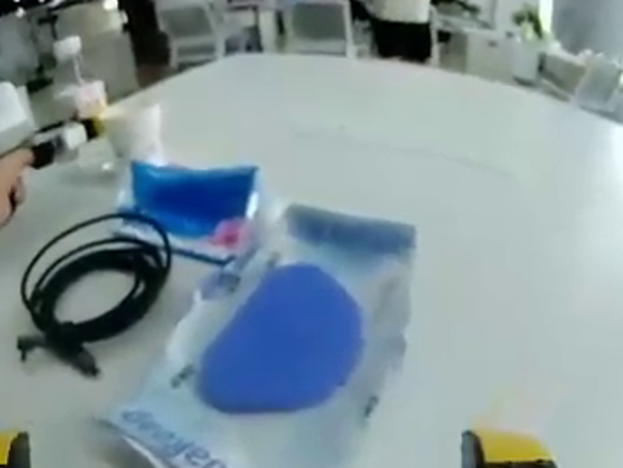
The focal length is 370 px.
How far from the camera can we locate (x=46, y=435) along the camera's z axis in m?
0.142

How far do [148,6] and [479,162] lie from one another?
3265mm

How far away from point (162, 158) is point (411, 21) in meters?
2.416

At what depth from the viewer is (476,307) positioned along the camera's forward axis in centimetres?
22.9

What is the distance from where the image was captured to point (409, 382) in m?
0.185

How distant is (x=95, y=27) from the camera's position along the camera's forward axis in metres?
3.782

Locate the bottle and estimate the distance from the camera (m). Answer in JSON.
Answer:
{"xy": [81, 90], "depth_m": 0.342}

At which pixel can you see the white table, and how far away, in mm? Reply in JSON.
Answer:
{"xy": [551, 248], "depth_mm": 283}

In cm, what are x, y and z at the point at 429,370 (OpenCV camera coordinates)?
(6.8, 7.3, 19.1)

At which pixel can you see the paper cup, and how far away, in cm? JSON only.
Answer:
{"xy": [134, 132], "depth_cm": 33.9}

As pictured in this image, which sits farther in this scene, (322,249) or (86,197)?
(86,197)

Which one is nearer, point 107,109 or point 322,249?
point 322,249

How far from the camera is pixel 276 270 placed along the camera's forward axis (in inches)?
9.57

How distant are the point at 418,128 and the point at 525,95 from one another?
51.6cm

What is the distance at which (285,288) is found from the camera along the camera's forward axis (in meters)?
0.229

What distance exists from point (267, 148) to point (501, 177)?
0.890ft

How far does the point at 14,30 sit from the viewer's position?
327.2 centimetres

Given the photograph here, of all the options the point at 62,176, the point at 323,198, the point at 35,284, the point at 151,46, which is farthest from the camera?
the point at 151,46

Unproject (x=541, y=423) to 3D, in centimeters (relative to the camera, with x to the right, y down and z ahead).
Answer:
(13.4, 9.7, 15.9)

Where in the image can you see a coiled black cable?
[88, 288]

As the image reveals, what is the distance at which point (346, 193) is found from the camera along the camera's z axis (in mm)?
340

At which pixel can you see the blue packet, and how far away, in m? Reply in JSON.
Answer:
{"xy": [190, 195], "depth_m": 0.290}
